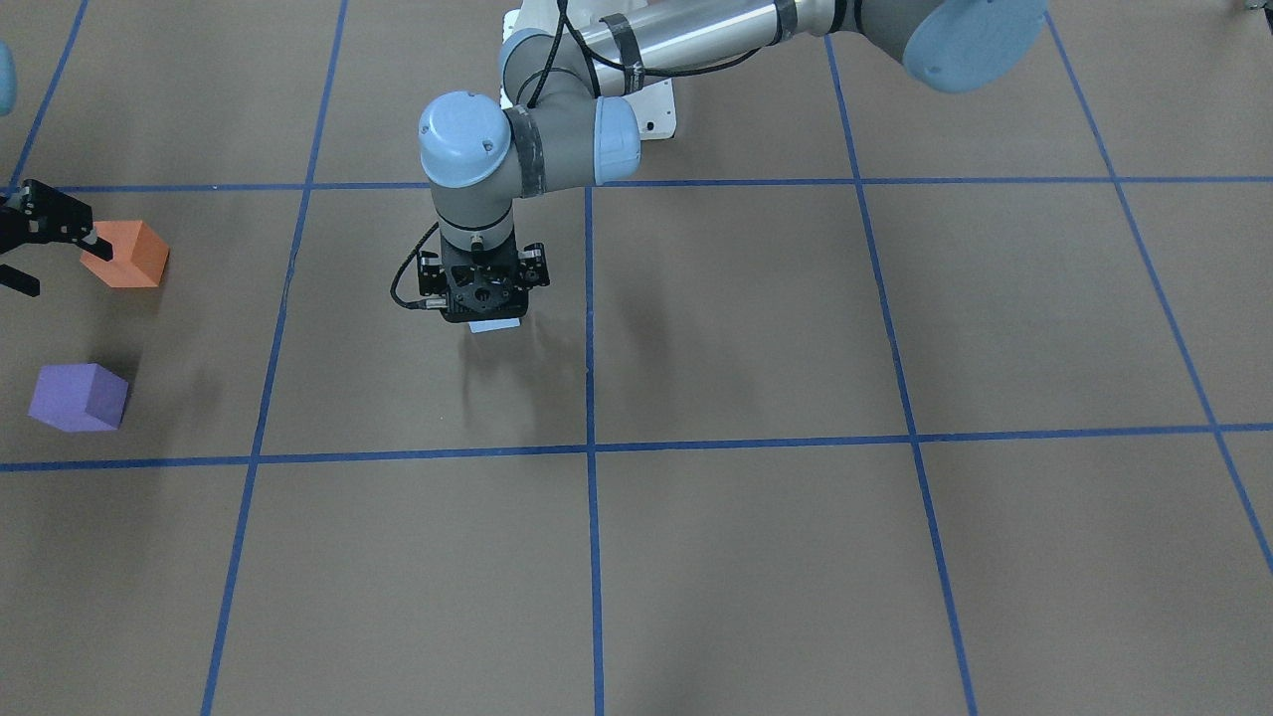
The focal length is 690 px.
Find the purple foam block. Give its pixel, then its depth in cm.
(86, 397), 77.4 cm
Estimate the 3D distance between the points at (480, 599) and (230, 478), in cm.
33.1
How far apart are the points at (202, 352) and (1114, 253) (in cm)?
124.9
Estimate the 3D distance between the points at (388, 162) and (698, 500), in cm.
65.6
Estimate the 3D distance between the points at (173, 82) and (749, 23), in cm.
87.9
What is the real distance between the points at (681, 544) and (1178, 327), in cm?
76.0
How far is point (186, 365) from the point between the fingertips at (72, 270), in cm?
16.2
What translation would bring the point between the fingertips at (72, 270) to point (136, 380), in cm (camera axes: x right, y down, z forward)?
-1.4, 11.9, 11.4
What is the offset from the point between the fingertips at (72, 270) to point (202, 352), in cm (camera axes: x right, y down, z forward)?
5.3, 8.4, 13.5
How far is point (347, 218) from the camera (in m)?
0.958
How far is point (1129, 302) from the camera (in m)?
0.958
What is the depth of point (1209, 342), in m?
0.938
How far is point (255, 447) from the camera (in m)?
0.814
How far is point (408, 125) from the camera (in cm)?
102.4
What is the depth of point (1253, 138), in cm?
110.3
